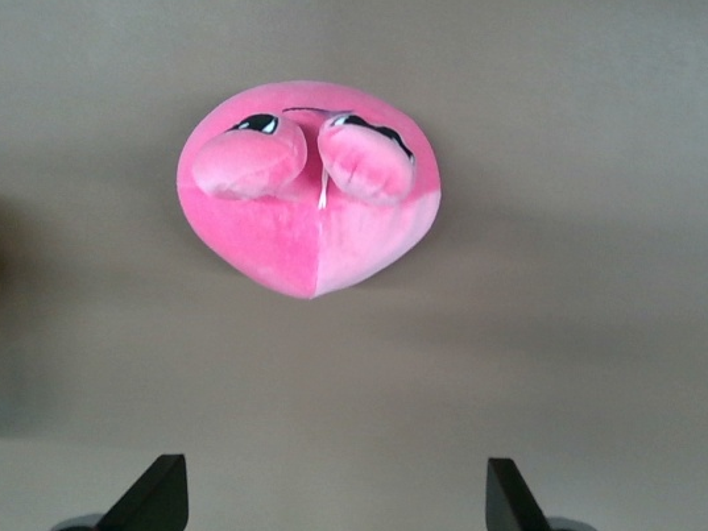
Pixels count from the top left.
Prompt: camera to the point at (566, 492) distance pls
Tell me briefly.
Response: From the lens, the point at (566, 492) is about 54.8 cm away.

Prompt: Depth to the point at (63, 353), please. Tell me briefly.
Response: Looking through the camera, the point at (63, 353) is about 49.4 cm away.

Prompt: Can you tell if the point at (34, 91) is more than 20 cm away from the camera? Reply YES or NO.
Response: YES.

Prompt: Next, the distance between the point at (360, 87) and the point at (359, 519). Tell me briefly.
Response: Measured point to point, the point at (360, 87) and the point at (359, 519) are 45.2 cm apart.

